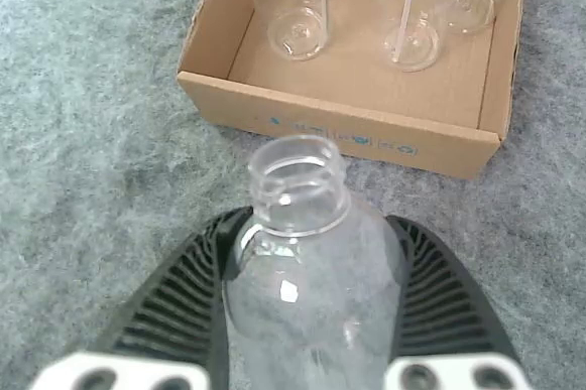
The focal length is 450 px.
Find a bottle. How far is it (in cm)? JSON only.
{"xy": [317, 265], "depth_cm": 10.6}
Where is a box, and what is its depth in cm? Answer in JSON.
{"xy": [324, 91], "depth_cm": 27.8}
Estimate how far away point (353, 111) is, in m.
0.213
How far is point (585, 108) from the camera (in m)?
0.264
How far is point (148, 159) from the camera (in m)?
0.270
